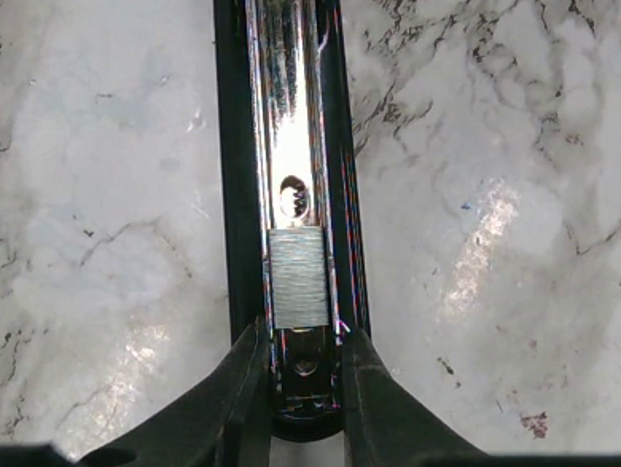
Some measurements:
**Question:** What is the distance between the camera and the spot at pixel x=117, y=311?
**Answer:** 16.4 cm

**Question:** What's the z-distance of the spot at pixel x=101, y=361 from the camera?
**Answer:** 16.3 cm

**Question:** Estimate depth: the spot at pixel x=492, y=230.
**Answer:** 17.3 cm

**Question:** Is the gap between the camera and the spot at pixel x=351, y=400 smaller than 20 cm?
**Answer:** Yes

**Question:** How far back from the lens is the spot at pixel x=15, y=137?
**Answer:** 16.5 cm

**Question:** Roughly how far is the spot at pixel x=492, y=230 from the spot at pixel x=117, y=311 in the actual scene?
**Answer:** 10.4 cm

